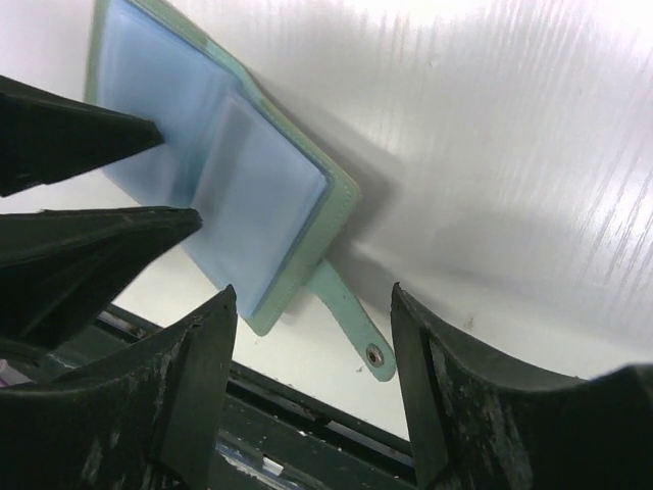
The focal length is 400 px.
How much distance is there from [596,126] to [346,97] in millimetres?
87

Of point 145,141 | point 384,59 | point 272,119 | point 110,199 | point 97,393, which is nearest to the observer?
point 97,393

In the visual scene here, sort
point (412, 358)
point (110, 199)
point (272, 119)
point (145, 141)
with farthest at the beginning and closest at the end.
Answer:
1. point (110, 199)
2. point (145, 141)
3. point (272, 119)
4. point (412, 358)

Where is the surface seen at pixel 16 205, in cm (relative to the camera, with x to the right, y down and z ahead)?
(-23.6, -3.1, 29.8)

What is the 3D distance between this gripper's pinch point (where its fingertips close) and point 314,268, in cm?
3.6

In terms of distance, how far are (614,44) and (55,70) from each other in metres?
0.27

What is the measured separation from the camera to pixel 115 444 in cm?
6.3

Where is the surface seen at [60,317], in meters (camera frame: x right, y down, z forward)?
(-0.108, 0.028, 0.159)

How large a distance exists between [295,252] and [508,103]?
0.340 ft

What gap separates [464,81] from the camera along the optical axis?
138 millimetres

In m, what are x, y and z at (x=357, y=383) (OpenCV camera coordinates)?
(0.015, 0.073, 0.216)

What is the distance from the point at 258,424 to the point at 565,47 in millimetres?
268

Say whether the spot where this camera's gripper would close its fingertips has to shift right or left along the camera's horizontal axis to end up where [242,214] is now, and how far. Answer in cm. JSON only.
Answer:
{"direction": "left", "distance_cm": 3.5}

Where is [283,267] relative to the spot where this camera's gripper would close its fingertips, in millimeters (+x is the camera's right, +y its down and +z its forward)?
(-16, -10, 40)

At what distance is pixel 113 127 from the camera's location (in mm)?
186

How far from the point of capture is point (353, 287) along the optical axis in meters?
0.19

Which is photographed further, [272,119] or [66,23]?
[66,23]

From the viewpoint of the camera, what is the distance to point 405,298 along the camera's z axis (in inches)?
5.15

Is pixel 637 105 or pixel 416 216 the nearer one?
pixel 637 105

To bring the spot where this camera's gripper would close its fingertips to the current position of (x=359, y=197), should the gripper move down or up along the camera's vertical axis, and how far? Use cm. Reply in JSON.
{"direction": "up", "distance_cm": 4.0}

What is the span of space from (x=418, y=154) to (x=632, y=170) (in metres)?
0.07

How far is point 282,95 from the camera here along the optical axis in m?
0.17

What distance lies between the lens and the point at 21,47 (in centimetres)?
22.9

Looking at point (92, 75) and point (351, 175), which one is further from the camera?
point (92, 75)

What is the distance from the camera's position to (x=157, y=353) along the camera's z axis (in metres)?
0.09

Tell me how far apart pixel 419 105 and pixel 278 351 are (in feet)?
0.51

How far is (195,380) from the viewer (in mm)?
99
